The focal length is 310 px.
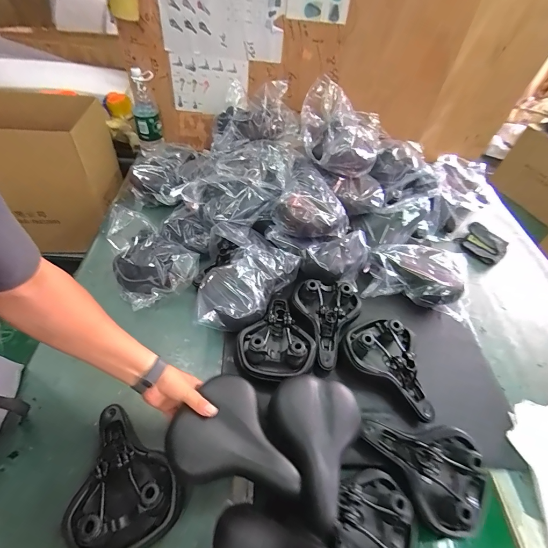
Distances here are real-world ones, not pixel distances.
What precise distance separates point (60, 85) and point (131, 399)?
1364mm

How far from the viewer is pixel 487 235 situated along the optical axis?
110.8 cm

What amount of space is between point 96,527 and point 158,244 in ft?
2.048

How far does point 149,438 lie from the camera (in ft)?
2.197

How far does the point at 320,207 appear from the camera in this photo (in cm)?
85.7

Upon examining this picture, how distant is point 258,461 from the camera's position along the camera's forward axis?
53.0 centimetres

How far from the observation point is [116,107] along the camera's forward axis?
125.9 cm

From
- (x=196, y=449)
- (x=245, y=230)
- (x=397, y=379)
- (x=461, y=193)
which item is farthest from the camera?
(x=461, y=193)

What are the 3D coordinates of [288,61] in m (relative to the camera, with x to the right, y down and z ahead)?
(0.052, -0.750, 1.091)

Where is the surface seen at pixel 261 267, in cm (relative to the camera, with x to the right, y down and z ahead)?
(-3.1, -1.6, 79.3)

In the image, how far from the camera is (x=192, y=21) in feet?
3.320

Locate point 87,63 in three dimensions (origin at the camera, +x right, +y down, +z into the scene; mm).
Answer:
(-895, -1011, 1483)

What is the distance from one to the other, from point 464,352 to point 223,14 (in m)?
1.252

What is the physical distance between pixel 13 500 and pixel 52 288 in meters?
0.429

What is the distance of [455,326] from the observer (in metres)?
0.837

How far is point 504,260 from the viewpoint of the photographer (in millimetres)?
1070

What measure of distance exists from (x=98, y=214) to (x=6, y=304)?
2.894 feet

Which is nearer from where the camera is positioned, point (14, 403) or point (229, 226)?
point (14, 403)

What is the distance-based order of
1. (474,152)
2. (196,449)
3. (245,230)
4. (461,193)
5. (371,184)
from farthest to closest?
(474,152) > (461,193) > (371,184) > (245,230) > (196,449)

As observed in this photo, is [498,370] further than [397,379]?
Yes

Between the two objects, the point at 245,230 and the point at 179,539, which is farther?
the point at 245,230

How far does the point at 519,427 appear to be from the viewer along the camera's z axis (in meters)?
0.692

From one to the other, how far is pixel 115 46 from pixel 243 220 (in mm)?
1337
